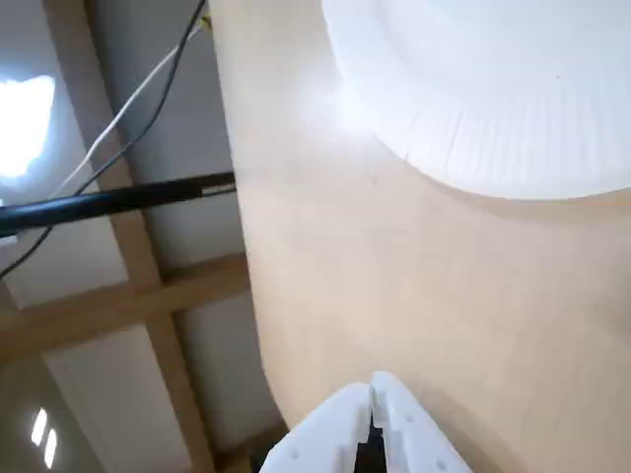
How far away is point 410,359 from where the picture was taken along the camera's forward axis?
0.255 m

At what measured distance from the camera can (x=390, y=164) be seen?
0.754 feet

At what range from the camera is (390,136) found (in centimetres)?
21.4

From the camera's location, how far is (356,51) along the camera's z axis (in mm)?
220

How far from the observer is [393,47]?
0.660 feet

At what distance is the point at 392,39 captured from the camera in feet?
0.657

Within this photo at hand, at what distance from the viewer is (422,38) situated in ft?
0.612

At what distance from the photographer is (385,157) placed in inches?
9.16
